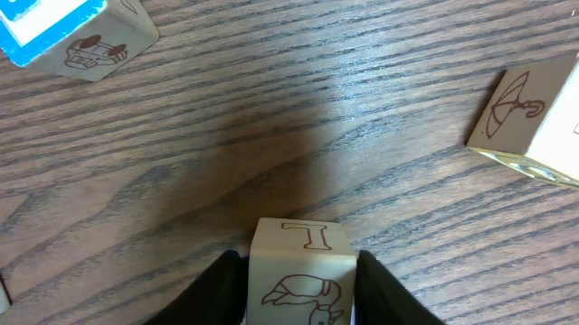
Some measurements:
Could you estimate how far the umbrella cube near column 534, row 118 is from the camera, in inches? I'd estimate 3 in.
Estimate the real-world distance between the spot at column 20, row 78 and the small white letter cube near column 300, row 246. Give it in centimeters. The distance is about 12 cm.
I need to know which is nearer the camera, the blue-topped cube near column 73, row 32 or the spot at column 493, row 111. The blue-topped cube near column 73, row 32.
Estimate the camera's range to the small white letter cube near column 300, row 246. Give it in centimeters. It's 8 cm away.
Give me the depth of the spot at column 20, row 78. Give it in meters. It's 0.11 m away.
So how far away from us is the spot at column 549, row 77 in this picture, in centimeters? It's roughly 8 cm from the lens.
